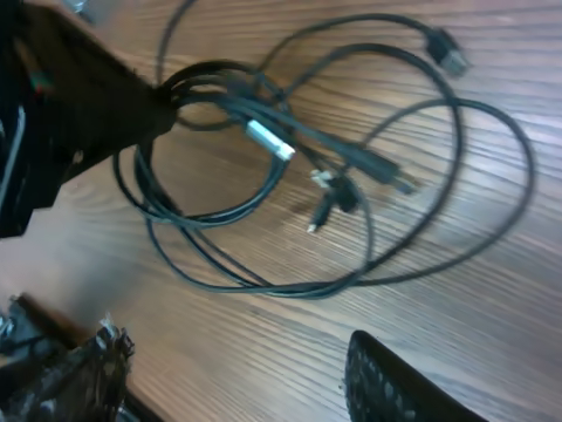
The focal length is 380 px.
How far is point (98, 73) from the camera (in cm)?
15.5
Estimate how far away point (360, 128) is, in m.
0.277
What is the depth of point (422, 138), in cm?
25.4
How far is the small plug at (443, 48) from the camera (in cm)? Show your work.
Actual size ≈ 3.4 cm
Opposite edges: (431, 34), (463, 73)
Size in the image = sqrt((463 - 431)^2 + (73 - 34)^2) = 50 px
Depth = focal length * actual size / size in the image = 380 * 3.4 / 50 = 25.8 cm
